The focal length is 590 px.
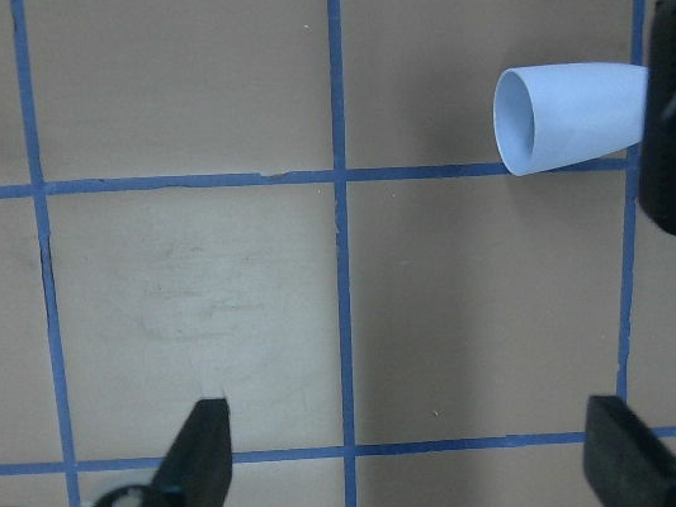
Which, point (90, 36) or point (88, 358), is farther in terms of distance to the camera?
point (88, 358)

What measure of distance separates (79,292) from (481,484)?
0.38 metres

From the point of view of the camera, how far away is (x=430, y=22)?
464 mm

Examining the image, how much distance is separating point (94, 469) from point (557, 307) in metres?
0.42

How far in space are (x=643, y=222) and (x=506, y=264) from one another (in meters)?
0.12

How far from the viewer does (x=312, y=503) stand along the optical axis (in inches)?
20.52

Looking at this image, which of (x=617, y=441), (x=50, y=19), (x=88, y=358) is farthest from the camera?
(x=88, y=358)

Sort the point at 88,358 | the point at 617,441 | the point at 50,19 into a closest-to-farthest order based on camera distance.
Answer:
the point at 617,441, the point at 50,19, the point at 88,358

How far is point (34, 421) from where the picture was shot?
20.10 inches

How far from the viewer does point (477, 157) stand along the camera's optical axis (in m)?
0.48

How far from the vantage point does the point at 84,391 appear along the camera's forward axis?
0.51m

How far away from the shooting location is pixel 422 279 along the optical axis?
492 mm

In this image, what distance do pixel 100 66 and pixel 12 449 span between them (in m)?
0.33

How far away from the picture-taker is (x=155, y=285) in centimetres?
49.4

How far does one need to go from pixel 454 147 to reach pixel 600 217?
0.14 metres

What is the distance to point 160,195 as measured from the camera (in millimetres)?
484

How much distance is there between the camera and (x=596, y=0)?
1.514ft

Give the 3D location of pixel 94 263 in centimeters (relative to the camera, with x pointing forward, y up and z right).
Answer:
(49.1, -0.8, -19.8)

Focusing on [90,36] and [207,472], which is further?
[90,36]

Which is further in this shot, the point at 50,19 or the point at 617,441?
the point at 50,19

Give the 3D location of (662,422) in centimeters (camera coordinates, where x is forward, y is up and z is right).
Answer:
(51.0, -15.0, 28.7)

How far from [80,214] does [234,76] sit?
0.544 feet

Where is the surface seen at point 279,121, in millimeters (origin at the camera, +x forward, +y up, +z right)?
(475, 105, -46)
